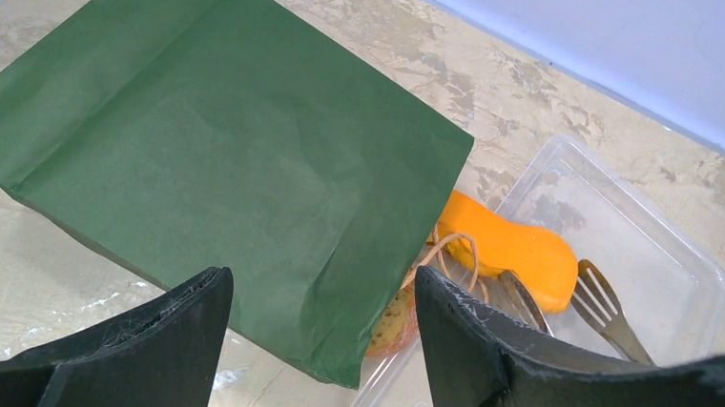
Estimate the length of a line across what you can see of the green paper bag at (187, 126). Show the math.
Actual size ~ 26.3 cm
Edge pixels: (42, 41), (412, 259)
Size in pixels = sqrt((412 - 42)**2 + (259 - 41)**2) = 429 px
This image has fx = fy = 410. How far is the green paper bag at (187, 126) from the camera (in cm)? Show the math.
Depth = focal length * actual size / size in pixels = 410 * 26.3 / 429 = 25.1 cm
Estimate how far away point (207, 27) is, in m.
0.279
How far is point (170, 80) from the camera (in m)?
0.258
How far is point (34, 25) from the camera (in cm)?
36.6
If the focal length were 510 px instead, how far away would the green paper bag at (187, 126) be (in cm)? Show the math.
Depth = focal length * actual size / size in pixels = 510 * 26.3 / 429 = 31.3 cm
